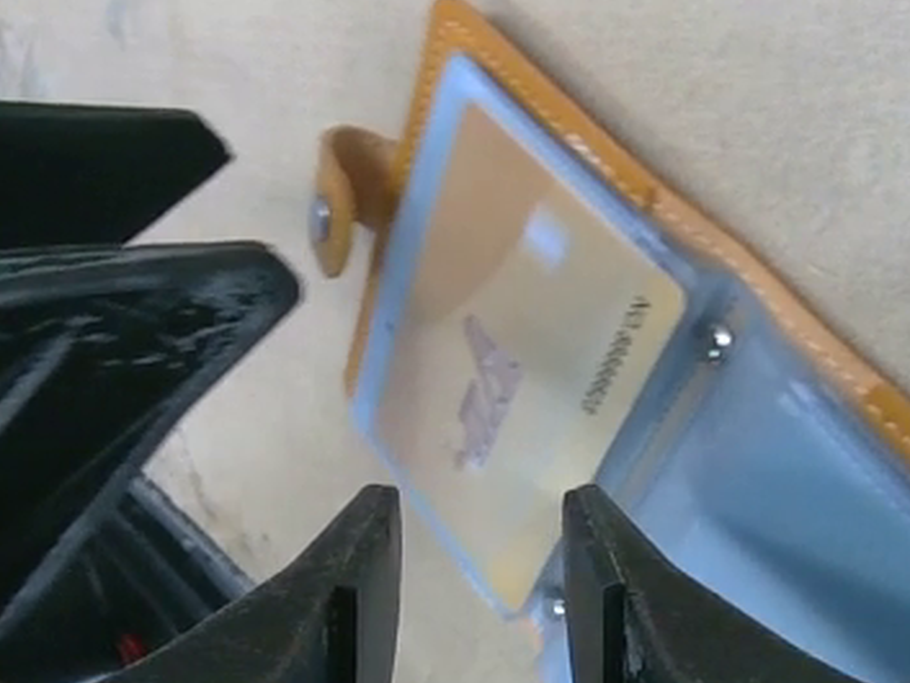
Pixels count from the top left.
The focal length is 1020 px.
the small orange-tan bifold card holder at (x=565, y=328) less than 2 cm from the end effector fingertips No
